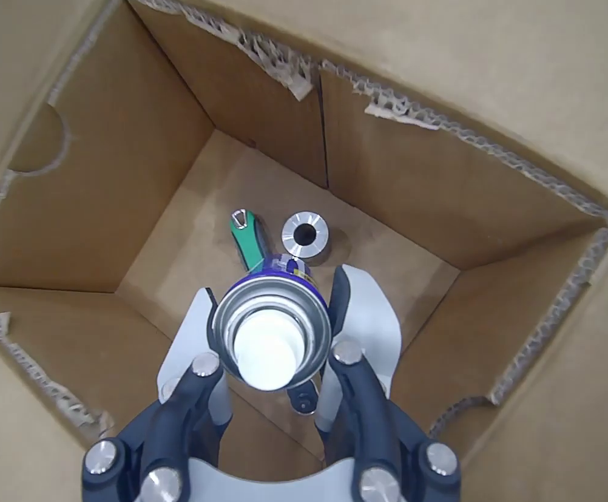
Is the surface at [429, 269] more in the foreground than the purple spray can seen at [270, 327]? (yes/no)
No.

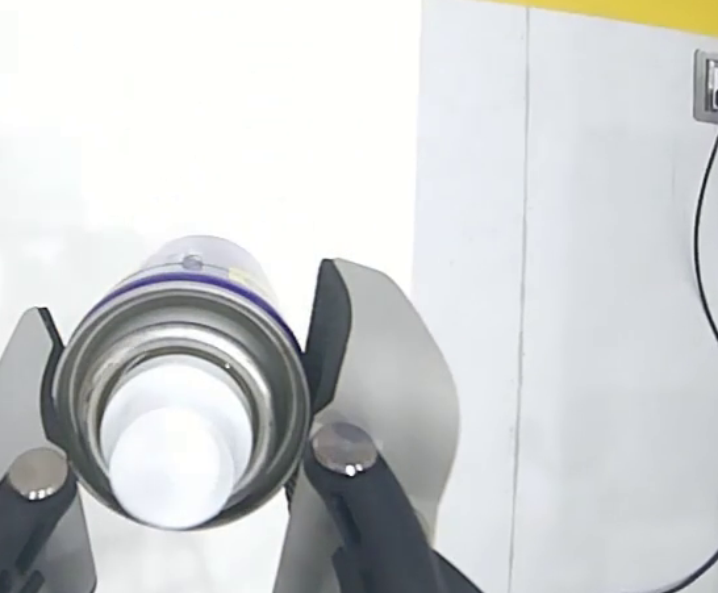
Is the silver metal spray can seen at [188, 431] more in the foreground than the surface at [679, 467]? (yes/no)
Yes.

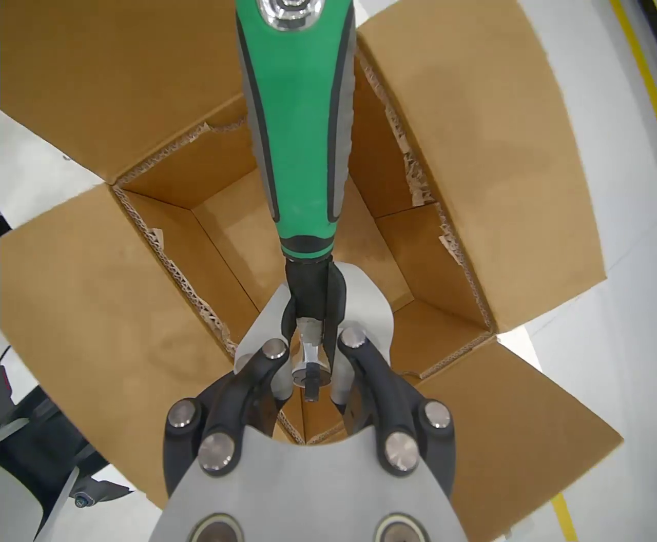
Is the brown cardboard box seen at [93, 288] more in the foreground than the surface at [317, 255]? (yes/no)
No.

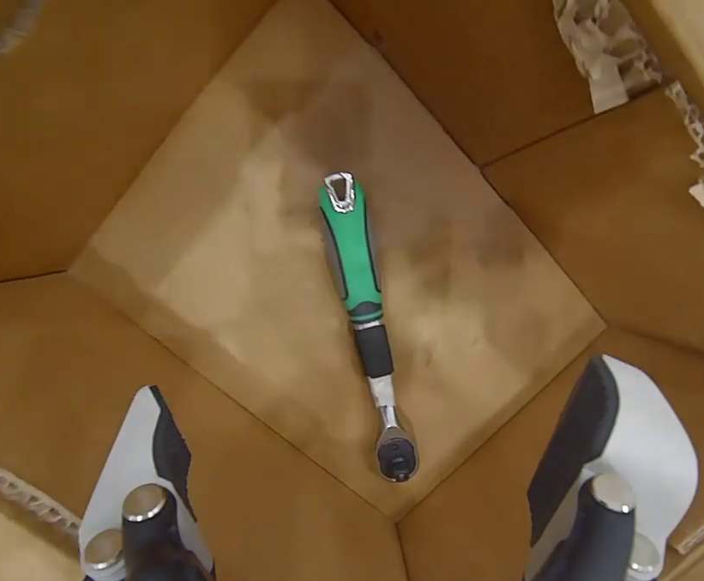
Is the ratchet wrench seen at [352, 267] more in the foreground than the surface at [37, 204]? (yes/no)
No.

